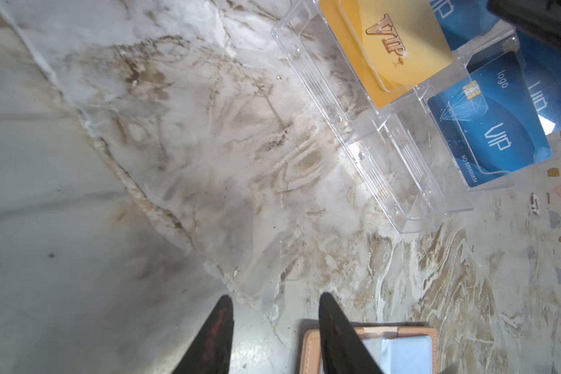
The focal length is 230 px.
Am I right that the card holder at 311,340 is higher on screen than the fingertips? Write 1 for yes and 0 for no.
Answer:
0
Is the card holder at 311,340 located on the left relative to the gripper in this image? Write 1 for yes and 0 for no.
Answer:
0
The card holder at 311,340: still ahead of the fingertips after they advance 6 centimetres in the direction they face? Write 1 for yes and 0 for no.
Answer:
0
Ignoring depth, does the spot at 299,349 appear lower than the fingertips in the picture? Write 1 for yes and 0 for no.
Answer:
1
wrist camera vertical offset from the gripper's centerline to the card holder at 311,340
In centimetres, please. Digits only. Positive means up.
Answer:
-7.0
